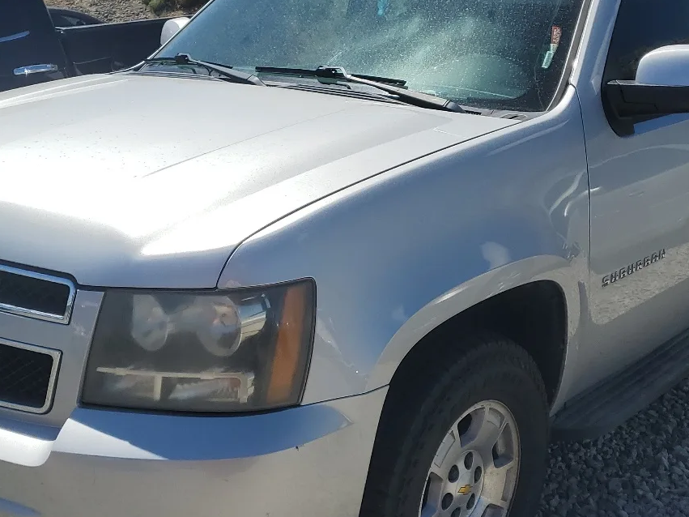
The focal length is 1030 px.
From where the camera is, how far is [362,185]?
2.48 m

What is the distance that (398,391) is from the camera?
102 inches

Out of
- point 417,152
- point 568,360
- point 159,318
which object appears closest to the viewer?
point 159,318

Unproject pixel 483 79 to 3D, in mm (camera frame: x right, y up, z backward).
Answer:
(434, 556, -3228)

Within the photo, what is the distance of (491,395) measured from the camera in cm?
278

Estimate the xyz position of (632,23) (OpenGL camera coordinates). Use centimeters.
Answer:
(98, 79, -350)

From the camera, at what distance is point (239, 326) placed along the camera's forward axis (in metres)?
2.24

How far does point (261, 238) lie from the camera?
2265 millimetres

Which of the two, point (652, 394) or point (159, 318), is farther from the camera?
point (652, 394)

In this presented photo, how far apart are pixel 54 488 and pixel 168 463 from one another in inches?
11.3

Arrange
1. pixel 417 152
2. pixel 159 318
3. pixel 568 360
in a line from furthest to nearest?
pixel 568 360 > pixel 417 152 > pixel 159 318

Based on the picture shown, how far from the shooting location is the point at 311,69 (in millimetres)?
3456

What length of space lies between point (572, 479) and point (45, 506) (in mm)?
2236

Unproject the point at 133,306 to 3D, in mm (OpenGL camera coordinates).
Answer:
(-458, -105, -2249)

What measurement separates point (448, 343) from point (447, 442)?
10.6 inches

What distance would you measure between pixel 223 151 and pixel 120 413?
0.78 m

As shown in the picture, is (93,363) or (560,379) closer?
(93,363)

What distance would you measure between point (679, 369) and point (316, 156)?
1791 mm

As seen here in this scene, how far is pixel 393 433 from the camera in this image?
8.23ft

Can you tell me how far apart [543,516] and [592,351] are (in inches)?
26.8

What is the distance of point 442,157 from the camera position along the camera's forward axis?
2.68m

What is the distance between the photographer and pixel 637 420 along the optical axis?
4.41 meters

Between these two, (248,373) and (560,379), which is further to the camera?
(560,379)
